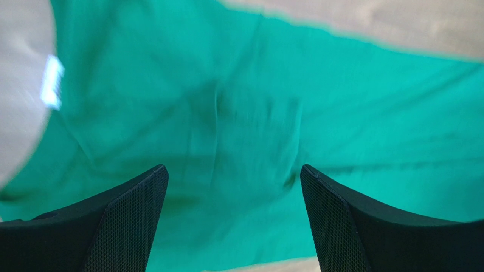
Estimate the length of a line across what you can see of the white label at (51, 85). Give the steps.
Real size ~ 3.7 cm
Edges: (50, 108), (54, 56)
Apparent size = sqrt((54 - 50)**2 + (108 - 56)**2) = 52 px
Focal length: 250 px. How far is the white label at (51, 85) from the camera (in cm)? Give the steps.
Distance = focal length * real size / apparent size = 250 * 3.7 / 52 = 17.8 cm
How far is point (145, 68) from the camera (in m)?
0.188
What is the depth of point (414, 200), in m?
0.312
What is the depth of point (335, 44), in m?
0.241
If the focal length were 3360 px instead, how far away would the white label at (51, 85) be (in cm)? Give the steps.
Distance = focal length * real size / apparent size = 3360 * 3.7 / 52 = 239.1 cm
